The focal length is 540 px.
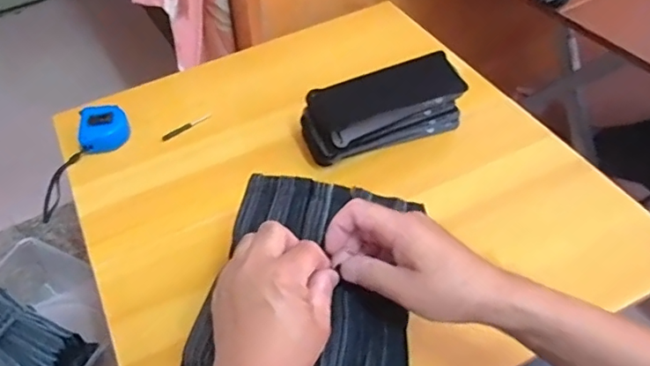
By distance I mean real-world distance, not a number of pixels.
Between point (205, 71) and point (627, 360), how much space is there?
2.078 ft

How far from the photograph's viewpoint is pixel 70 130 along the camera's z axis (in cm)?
73.3

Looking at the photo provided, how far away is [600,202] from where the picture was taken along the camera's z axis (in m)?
0.720

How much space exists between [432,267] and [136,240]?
372mm

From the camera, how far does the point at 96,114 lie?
0.721 meters

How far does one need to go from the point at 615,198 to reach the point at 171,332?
0.545 metres

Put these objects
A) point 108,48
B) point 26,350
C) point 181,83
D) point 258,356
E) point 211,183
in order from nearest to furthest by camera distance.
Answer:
point 258,356 < point 211,183 < point 181,83 < point 26,350 < point 108,48

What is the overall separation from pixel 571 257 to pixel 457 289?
1.428 ft

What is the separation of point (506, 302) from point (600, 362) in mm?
68

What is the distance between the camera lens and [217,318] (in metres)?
0.401

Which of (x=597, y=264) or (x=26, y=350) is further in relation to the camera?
(x=26, y=350)

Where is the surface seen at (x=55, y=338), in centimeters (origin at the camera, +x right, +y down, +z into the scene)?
(-47.8, 27.6, 92.5)

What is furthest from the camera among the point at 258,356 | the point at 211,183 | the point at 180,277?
the point at 211,183

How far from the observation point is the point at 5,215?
7.455 ft

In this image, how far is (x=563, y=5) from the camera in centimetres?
85.9

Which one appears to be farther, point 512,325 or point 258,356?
point 512,325

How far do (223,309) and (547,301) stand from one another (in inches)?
8.94

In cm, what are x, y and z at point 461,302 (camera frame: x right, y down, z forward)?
(9.4, 8.4, 40.6)

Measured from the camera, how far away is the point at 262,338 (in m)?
0.373

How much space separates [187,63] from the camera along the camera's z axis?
42.52 inches

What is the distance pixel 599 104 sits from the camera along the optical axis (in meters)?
1.181

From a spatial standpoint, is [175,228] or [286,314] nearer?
[286,314]

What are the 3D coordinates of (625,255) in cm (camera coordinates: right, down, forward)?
(36.9, 8.8, 74.0)
